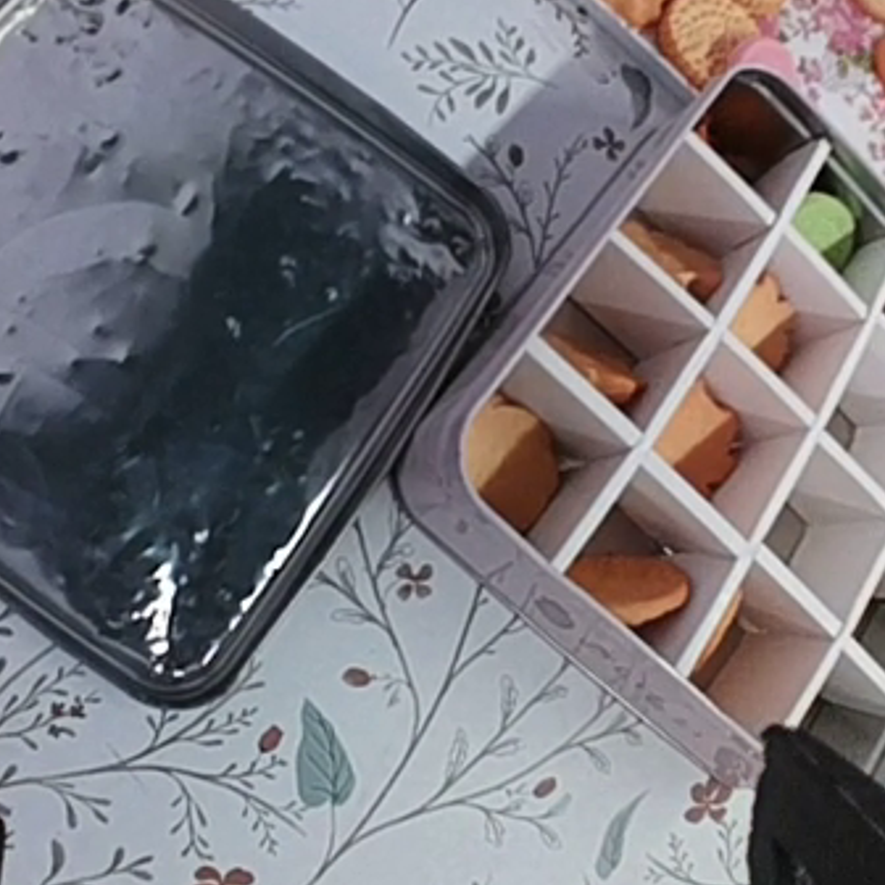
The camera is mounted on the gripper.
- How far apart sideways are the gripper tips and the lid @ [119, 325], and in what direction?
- Looks like 7.3 cm left.
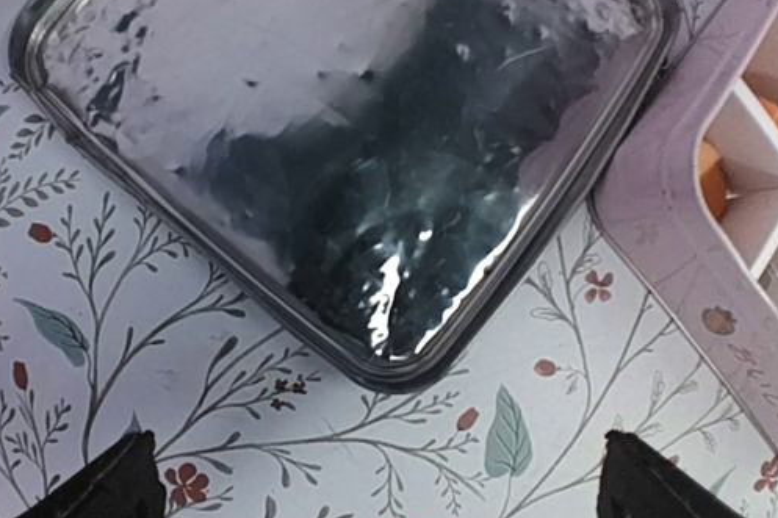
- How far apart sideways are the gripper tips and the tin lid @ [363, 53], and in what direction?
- Looks like 0.6 cm left.
